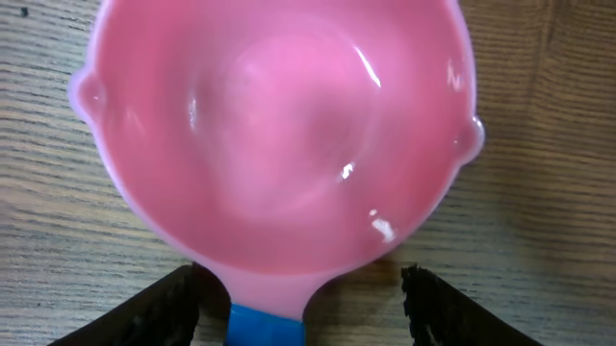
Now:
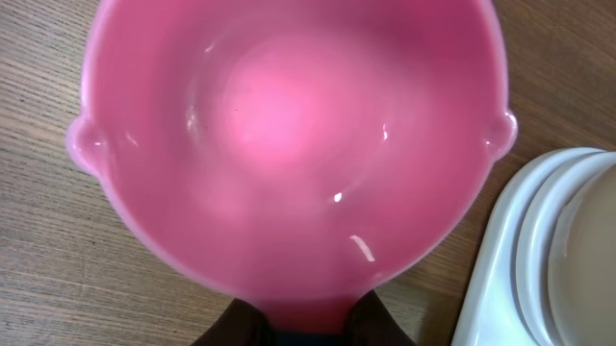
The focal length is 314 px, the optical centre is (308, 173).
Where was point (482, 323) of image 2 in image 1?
out of view
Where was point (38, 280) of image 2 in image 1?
out of view
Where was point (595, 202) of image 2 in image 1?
out of view
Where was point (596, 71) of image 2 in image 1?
out of view
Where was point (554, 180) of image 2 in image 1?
out of view
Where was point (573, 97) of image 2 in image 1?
out of view
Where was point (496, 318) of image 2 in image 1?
out of view
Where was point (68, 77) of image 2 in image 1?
out of view
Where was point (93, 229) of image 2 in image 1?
[52, 318]
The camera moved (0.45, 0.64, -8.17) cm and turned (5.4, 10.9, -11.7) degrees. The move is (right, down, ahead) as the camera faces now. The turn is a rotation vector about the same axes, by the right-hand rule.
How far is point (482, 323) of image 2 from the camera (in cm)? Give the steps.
Match in image 1: out of view, so can't triangulate
Estimated depth: about 19.2 cm
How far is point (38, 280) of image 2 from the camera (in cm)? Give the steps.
Match in image 1: out of view, so can't triangulate
Estimated depth: about 15.1 cm
